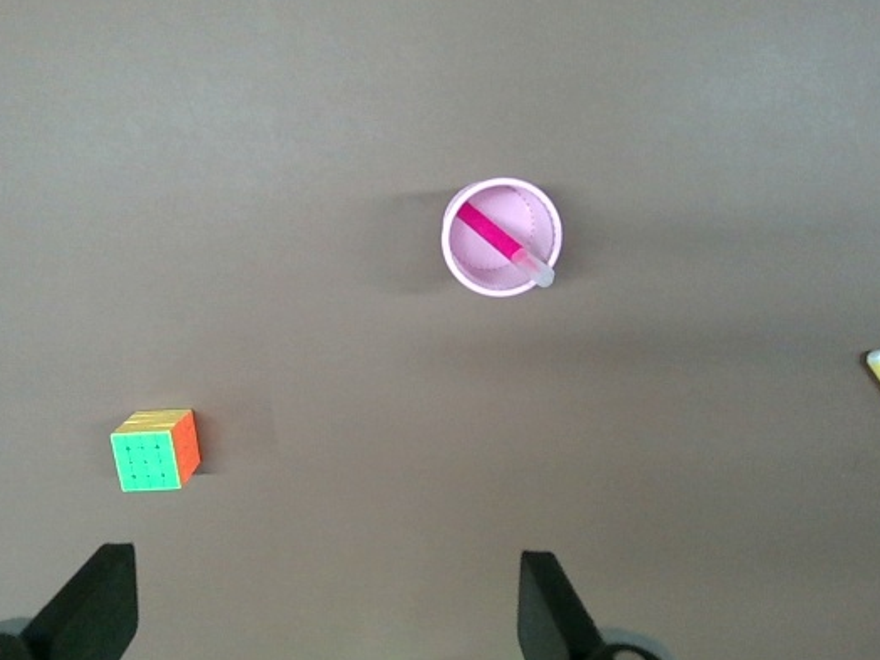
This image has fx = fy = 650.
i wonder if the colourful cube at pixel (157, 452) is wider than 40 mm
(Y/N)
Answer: Y
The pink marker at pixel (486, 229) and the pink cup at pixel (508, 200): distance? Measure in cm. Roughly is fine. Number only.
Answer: 6
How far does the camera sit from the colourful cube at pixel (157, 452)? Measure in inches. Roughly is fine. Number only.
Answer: 24
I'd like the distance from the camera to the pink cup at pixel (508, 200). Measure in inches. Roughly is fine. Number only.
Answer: 23
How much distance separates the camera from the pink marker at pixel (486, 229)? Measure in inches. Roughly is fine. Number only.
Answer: 21
